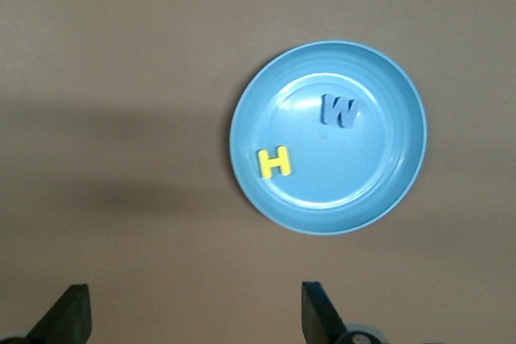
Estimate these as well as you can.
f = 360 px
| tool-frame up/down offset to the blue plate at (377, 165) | up by 24mm |
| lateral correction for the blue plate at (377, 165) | right |
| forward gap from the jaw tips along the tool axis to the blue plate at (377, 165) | 223mm |
